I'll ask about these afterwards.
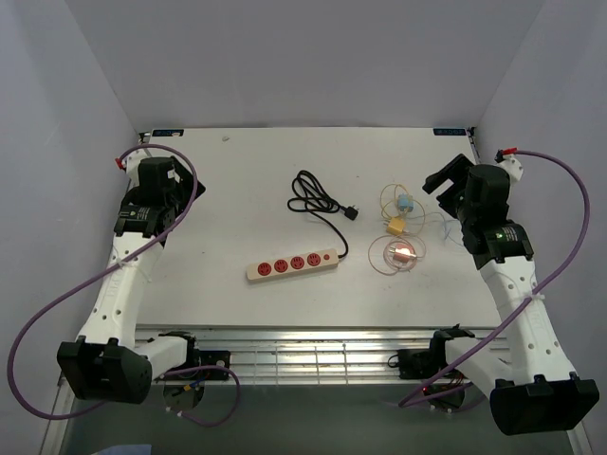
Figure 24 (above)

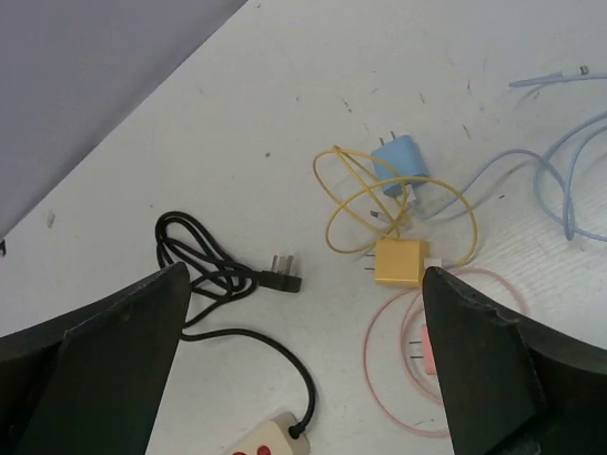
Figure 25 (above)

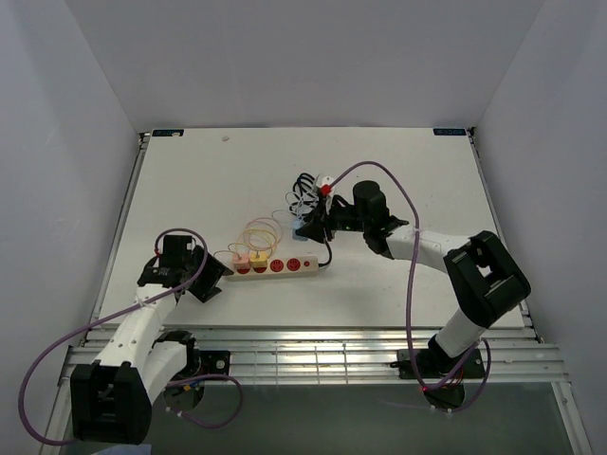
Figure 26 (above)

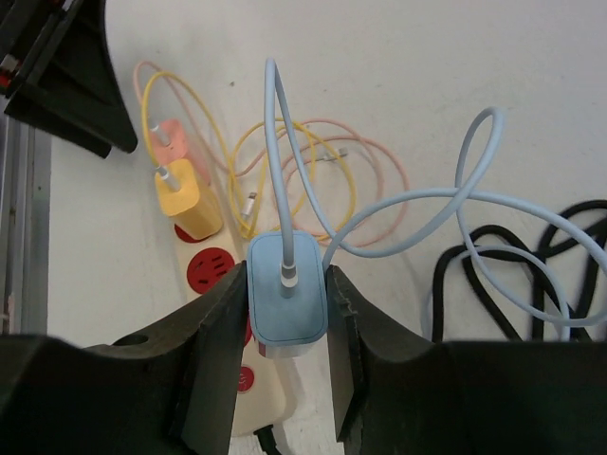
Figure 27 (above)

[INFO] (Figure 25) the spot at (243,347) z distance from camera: 49.7cm
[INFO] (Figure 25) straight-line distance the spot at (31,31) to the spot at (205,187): 27.1cm
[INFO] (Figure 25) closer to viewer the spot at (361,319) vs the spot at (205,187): the spot at (361,319)
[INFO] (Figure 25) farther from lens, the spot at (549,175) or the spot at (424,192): the spot at (424,192)
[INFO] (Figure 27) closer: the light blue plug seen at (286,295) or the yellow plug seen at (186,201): the light blue plug
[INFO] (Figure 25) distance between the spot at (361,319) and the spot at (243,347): 15.3cm
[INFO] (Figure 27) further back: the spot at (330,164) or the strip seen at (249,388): the spot at (330,164)
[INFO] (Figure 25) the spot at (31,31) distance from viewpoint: 52.8cm
